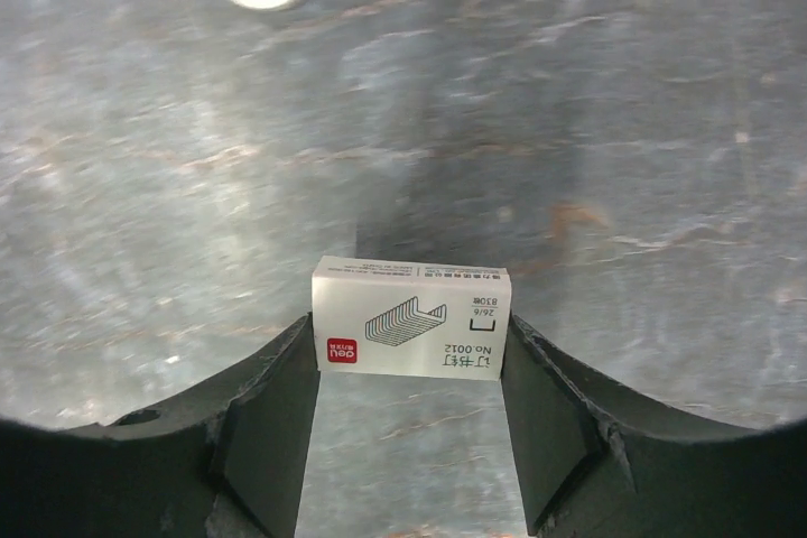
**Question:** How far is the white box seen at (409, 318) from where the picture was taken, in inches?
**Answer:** 5.3 inches

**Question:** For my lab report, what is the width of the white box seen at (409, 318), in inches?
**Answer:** 1.3 inches

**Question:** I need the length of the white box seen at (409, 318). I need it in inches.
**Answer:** 2.1 inches

